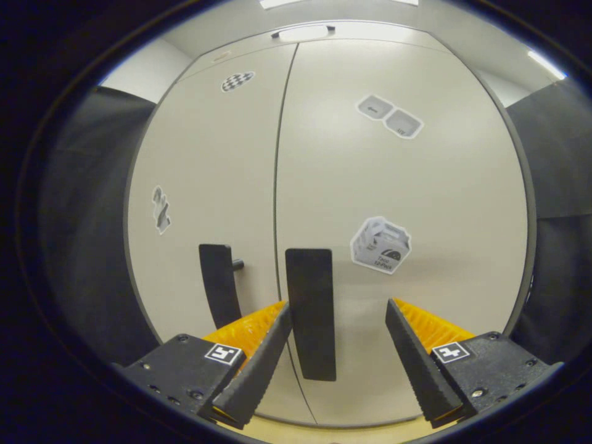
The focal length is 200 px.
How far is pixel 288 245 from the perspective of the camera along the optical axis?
16.7 cm

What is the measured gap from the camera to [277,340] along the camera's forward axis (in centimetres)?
10.4

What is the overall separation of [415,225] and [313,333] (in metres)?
0.13

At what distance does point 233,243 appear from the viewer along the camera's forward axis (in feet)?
0.60

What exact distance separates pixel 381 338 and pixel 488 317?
0.13 meters

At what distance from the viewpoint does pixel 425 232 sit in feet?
0.45

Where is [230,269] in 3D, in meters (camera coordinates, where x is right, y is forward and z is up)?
(-0.051, 0.142, -0.040)

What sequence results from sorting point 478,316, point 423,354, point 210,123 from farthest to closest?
point 210,123 > point 478,316 > point 423,354

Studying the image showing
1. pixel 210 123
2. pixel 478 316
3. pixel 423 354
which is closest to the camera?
pixel 423 354

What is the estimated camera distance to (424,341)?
6.8 centimetres

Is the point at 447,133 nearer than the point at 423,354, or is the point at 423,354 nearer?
the point at 423,354

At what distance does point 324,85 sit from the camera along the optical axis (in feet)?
0.54

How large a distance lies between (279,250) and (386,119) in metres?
0.17

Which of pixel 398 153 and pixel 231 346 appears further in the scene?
pixel 398 153

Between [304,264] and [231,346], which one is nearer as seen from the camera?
[231,346]

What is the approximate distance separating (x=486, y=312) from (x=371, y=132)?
0.24 m

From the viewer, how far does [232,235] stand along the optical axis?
0.18m

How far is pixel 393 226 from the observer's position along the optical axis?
14.5cm

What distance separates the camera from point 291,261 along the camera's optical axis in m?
0.13

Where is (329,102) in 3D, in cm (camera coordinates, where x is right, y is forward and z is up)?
(2.7, 16.2, 13.5)

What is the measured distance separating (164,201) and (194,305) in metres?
0.14

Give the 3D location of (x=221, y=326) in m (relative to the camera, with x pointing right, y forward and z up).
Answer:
(-0.070, 0.143, -0.101)

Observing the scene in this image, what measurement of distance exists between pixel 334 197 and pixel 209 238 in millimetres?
130
